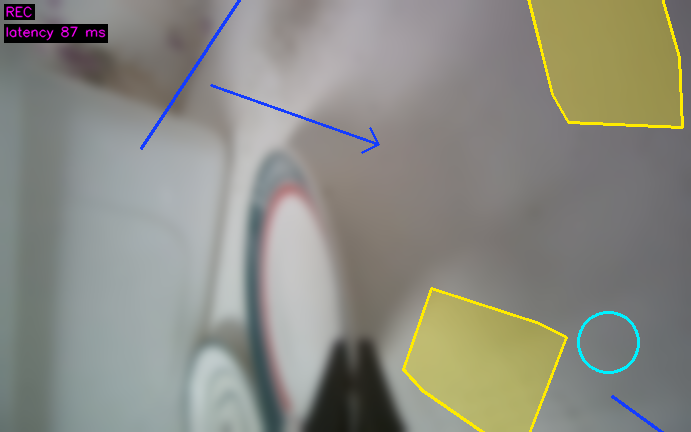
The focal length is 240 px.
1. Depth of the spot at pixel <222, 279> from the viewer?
27.1 cm
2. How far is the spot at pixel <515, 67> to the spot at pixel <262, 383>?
24.8 cm
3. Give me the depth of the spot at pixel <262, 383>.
19.0 cm
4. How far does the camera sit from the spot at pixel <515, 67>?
10.6 cm
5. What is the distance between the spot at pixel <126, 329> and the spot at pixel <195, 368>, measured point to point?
8.8 cm
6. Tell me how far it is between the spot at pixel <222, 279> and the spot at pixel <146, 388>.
12.4 cm
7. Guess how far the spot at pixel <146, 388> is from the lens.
25.0 cm
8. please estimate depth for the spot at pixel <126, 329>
22.0 cm
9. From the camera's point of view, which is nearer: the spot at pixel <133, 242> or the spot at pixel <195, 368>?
the spot at pixel <133, 242>
